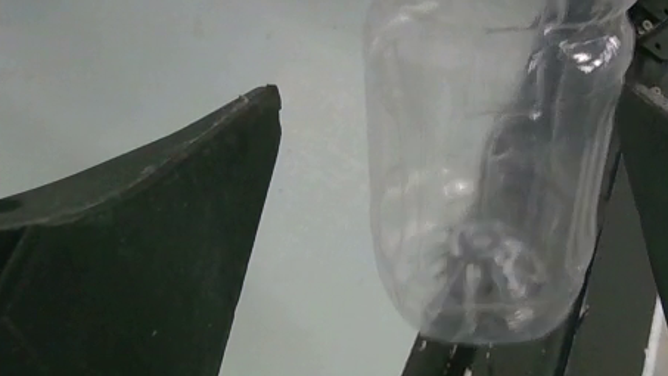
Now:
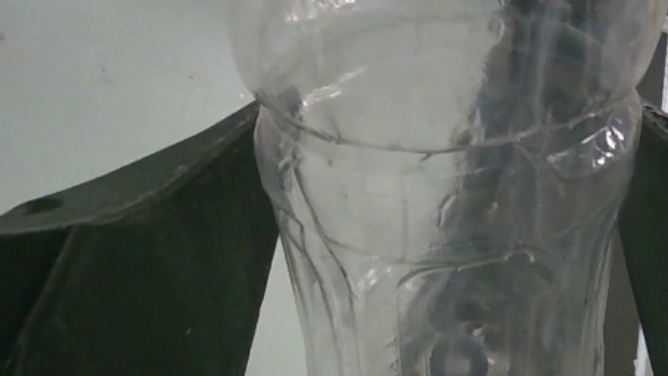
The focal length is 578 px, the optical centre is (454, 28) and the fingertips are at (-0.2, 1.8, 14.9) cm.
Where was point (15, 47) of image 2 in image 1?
out of view
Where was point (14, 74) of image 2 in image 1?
[127, 16]
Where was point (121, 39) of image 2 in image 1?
out of view
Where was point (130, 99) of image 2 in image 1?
[216, 49]
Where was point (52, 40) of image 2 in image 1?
out of view
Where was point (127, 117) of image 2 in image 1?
[213, 63]
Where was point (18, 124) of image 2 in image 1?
[126, 58]
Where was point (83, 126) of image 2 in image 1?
[177, 66]
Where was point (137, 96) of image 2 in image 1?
[223, 47]
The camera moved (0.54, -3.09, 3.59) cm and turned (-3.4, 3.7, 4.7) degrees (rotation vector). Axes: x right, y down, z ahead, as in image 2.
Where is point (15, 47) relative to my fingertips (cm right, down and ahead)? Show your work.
In image 1: out of view, so can't triangulate
Depth ≈ 27.7 cm
Right of the camera ≈ -21.4 cm
Down from the camera ≈ 1.0 cm
From the fingertips = (right, down, depth) - fingertips = (-21.4, 1.0, 27.7) - (-0.2, 1.8, 14.9) = (-21.2, -0.8, 12.8) cm
Between the fingers? no
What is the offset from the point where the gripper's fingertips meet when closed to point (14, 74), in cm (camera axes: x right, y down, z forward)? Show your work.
In image 1: (127, 16)
Lens distortion: small
Without the rotation = (127, 16) rotated by (3.4, -3.7, -4.7) degrees = (74, 10)
Shift in y = 10 - 74 = -64 px
Pixels from centre = 10 - 28 = -18 px
Depth = (focal length × move down - pixels from centre × move ahead) / shift = (578 × (-3.09) - (-18) × 3.59) / (-64) = (-1786.02 - (-64.62)) / (-64) = -1721.4 / (-64) = 26.9 cm
Right of the camera ≈ -20.8 cm
Down from the camera ≈ 2.2 cm
From the fingertips = (right, down, depth) - fingertips = (-20.8, 2.2, 26.9) - (-0.2, 1.8, 14.9) = (-20.6, 0.4, 12.0) cm
Between the fingers? no
